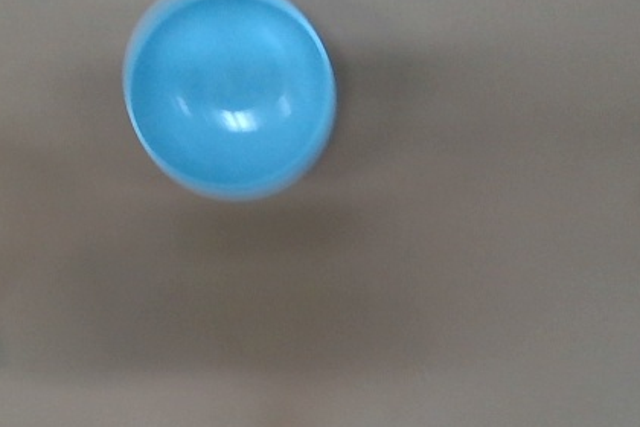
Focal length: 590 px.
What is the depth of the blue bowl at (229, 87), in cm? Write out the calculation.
Actual span ≈ 13.9 cm
Opposite edges: (131, 121), (329, 55)
Span in the image = √((329 - 131)² + (121 - 55)²) = 209 px
Depth = focal length · actual span / span in the image = 590 · 13.9 / 209 = 39.2 cm
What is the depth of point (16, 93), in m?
0.443
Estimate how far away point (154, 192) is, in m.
0.473
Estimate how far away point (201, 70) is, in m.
0.412
